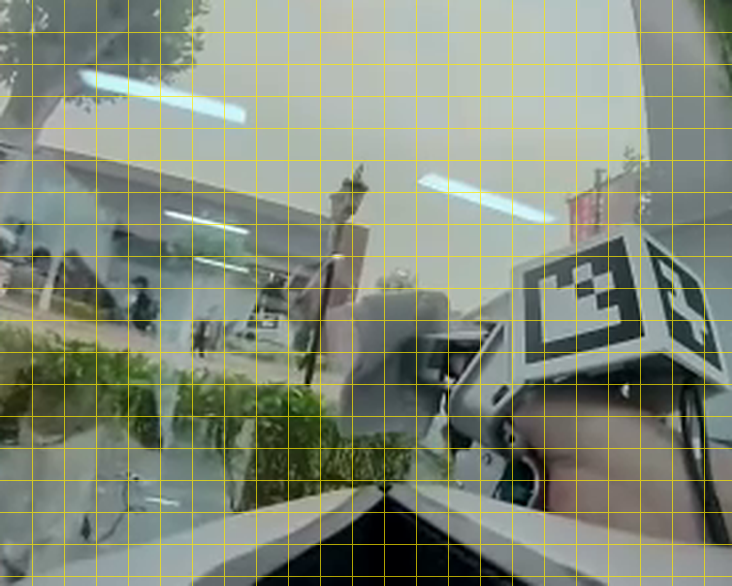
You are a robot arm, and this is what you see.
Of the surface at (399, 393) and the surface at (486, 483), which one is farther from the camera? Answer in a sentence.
My answer is the surface at (399, 393).
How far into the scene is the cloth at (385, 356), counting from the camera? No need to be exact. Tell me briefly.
About 0.28m from the camera.
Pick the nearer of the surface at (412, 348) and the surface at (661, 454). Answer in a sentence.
The surface at (661, 454) is closest.
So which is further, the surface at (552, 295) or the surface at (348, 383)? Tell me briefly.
the surface at (348, 383)
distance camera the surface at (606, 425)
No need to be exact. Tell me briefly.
Close to 0.15m.
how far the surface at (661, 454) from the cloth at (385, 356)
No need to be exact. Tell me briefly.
Just about 0.18m.
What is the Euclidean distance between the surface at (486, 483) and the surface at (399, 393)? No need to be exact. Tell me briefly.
Roughly 0.11m in a straight line.
